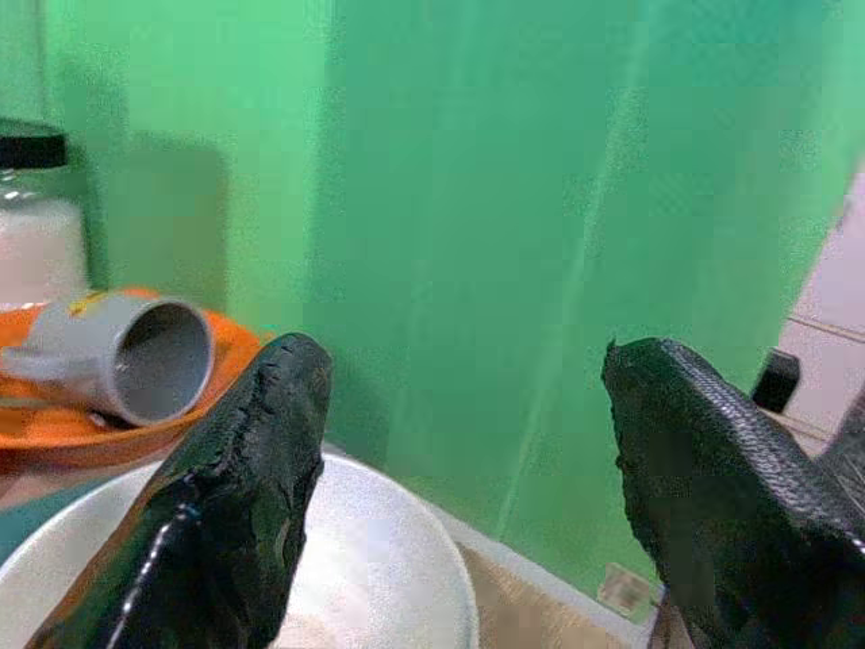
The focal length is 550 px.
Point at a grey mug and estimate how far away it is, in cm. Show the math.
Location: (129, 354)
Opposite edges: (92, 410), (126, 291)
Apparent size = √((126 − 92)² + (410 − 291)²) = 124 px
Real size ≈ 7.6 cm
Distance = focal length × real size / apparent size = 550 × 7.6 / 124 = 33.7 cm
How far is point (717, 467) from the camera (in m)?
0.067
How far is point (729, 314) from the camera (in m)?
0.216
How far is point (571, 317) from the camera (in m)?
0.253
